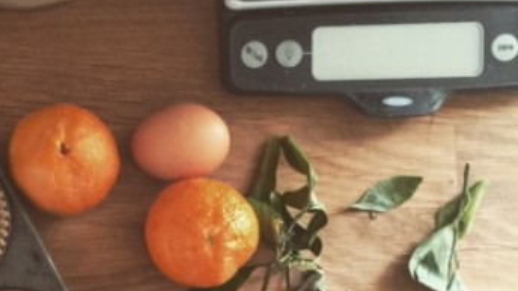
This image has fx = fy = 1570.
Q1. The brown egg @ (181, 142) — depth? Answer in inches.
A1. about 28.9 inches

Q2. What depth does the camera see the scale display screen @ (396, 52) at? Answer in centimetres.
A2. about 73.1 centimetres

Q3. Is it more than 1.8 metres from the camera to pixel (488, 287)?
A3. no

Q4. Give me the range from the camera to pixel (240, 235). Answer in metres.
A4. about 0.717 metres

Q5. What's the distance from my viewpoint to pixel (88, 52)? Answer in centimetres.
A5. about 77.3 centimetres

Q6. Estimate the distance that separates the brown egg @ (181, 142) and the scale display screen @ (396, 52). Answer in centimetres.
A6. about 10.8 centimetres

